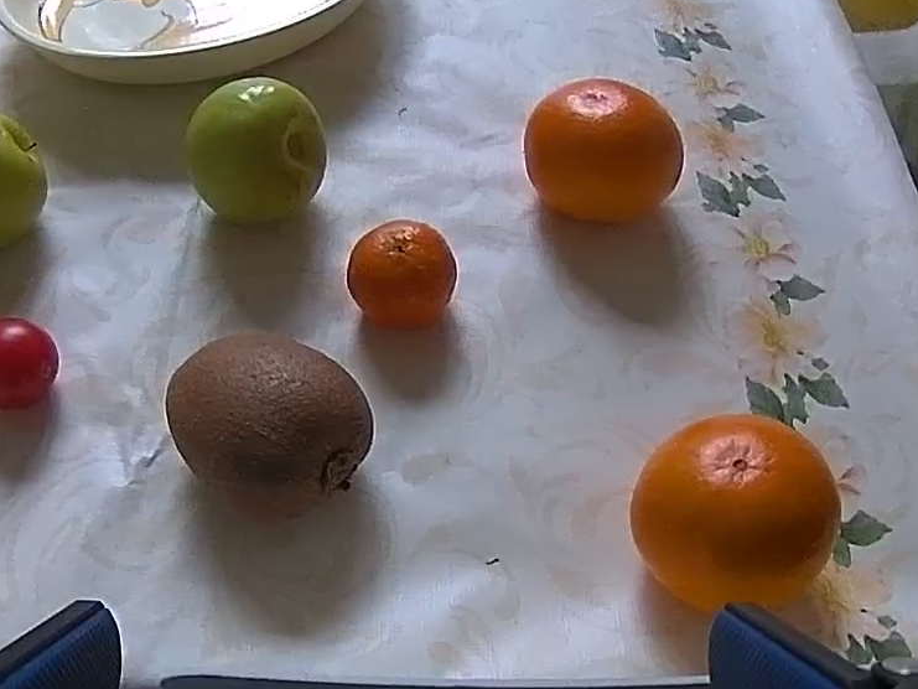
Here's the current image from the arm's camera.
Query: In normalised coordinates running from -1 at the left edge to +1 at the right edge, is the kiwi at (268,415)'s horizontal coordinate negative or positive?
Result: negative
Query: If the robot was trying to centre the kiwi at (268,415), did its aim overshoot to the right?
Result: yes
